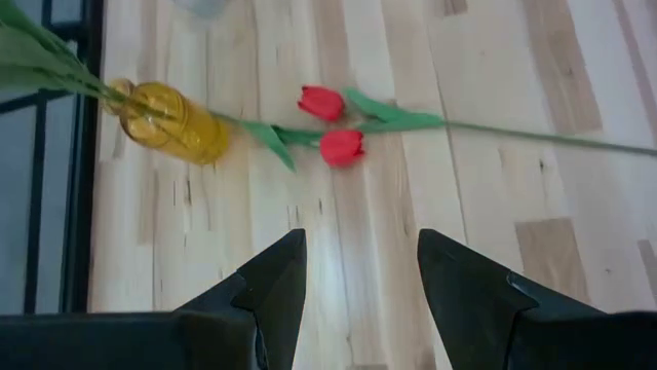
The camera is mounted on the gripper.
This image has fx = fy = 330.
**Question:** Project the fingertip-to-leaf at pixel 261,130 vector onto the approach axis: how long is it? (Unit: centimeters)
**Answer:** Approximately 28.1 cm.

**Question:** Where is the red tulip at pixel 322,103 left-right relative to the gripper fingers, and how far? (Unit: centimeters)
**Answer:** About 2.0 cm left.

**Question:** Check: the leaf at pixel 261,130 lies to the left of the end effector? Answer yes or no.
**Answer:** Yes.

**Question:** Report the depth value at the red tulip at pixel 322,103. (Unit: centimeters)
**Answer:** 34.5 cm or so.

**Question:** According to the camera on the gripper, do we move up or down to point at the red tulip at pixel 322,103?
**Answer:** In the picture, up.

